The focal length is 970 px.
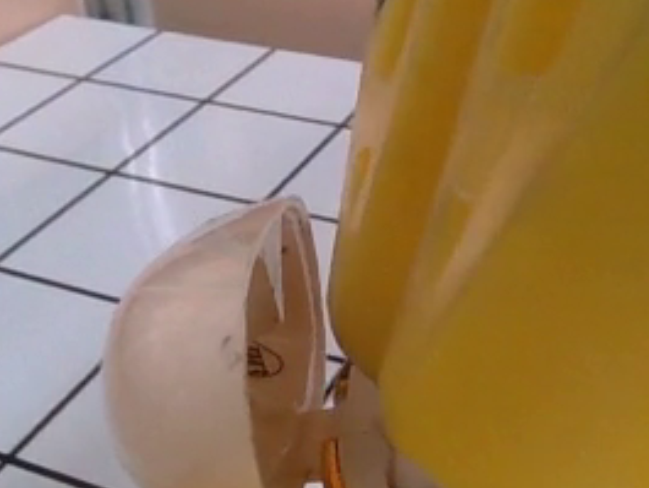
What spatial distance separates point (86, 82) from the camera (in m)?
0.687

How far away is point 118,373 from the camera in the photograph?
0.235 ft

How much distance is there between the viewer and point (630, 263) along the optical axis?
0.043 m

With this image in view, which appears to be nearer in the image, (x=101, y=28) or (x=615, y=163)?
(x=615, y=163)

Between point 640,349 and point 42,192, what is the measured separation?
0.550 meters

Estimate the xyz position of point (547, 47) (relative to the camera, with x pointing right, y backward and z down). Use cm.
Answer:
(1.2, -4.9, -1.0)

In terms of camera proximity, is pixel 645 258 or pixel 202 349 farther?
pixel 202 349

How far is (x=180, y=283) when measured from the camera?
2.93 inches

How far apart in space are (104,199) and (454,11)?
1.647 ft

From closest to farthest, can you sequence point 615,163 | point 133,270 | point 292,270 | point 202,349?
point 615,163
point 202,349
point 292,270
point 133,270

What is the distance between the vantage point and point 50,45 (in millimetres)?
746

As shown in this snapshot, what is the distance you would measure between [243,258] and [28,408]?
0.366 metres

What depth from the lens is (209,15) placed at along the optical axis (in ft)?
2.661

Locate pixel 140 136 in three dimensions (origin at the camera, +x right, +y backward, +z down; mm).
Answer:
(-112, -615, -67)

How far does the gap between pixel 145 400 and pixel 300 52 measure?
2.409ft

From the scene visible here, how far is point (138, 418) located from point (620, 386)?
0.117ft

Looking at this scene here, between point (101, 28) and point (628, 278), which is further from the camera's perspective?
point (101, 28)

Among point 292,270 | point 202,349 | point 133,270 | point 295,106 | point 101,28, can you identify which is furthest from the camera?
point 101,28

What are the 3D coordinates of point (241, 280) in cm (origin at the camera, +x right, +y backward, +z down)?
(-0.6, -7.4, 0.3)

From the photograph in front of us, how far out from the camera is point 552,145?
1.64 inches

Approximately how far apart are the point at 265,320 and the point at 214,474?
1.6 cm

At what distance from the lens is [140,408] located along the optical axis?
2.75 inches

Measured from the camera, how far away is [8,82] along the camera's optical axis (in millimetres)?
694
